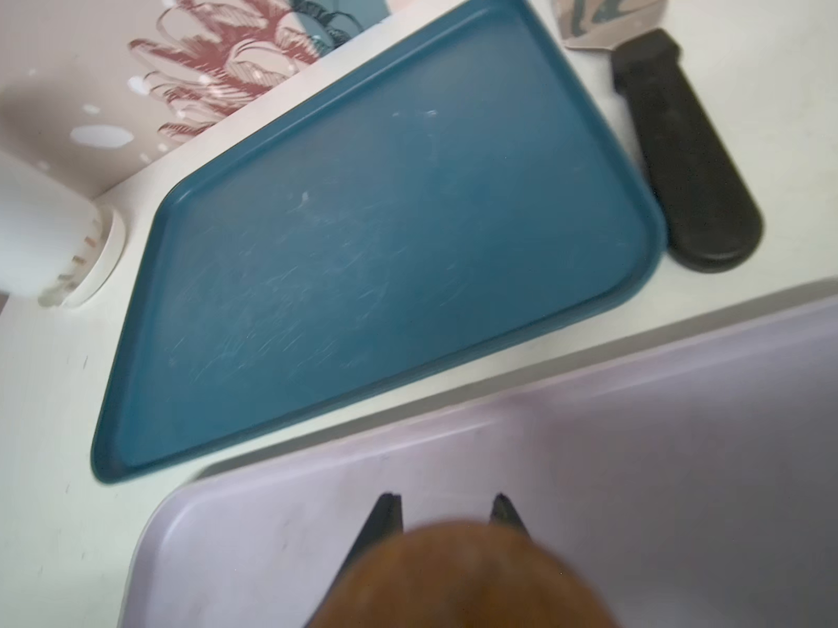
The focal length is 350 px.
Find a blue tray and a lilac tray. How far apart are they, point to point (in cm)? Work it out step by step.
Blue tray: at (434, 216), depth ≈ 21.8 cm
Lilac tray: at (724, 467), depth ≈ 12.5 cm
Offset across the image ≈ 14.8 cm
Depth offset = 21.8 - 12.5 = 9.3 cm
Total distance = √(offset across the image² + depth offset²) = √(14.8² + 9.3²) = 17.5 cm
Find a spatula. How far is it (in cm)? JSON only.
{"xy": [710, 210], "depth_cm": 14.9}
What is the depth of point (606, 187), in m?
0.18
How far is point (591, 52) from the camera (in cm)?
22.7
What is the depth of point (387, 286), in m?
0.21
